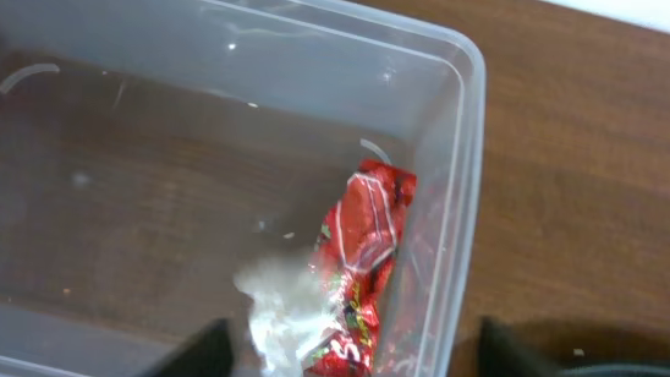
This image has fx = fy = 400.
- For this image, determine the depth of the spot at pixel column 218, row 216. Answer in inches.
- Approx. 10.3 inches
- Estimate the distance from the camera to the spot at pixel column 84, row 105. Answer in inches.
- Approx. 11.2 inches
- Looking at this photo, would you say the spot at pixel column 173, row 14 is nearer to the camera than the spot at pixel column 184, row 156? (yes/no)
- Yes
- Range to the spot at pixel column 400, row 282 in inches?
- Approx. 9.6 inches
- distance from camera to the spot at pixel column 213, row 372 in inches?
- Approx. 3.3 inches
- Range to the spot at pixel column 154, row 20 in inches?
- Approx. 9.5 inches
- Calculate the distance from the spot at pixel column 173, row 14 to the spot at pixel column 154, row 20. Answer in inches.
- Approx. 0.7 inches
